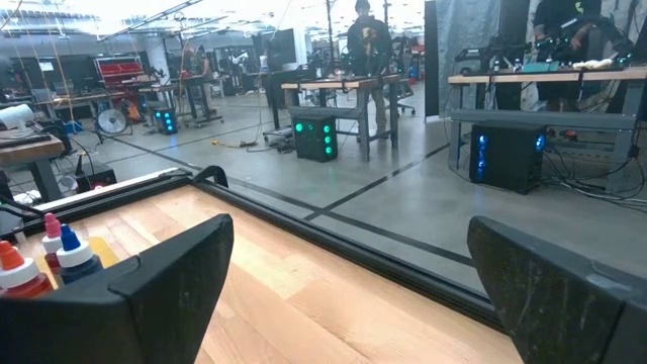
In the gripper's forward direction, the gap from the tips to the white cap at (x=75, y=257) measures 18 cm.
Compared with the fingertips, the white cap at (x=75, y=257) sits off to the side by 25 cm to the left.
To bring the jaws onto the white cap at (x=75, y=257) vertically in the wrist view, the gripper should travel 13 cm down.
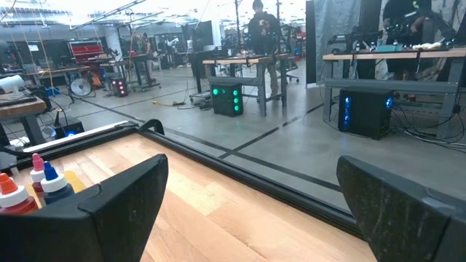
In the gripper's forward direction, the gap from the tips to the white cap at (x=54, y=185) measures 18 cm.
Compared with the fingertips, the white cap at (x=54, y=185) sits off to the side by 25 cm to the left.
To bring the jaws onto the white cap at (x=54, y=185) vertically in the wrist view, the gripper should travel 13 cm down.
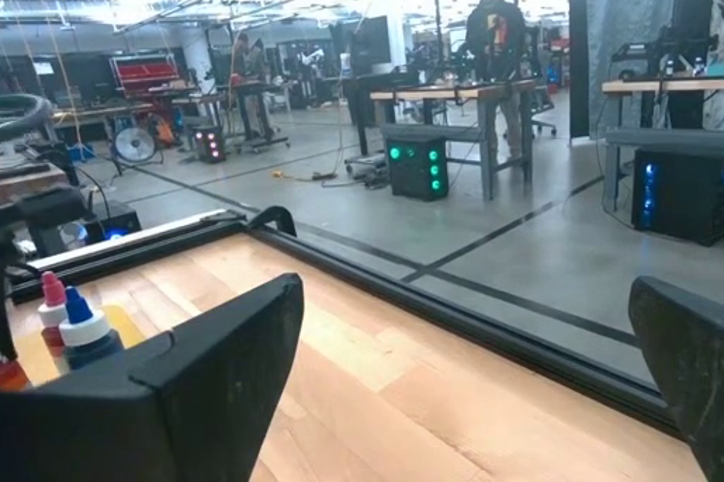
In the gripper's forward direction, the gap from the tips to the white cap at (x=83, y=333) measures 18 cm.
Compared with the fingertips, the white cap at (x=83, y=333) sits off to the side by 26 cm to the left.
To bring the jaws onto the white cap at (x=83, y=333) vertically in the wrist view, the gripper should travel 13 cm down.
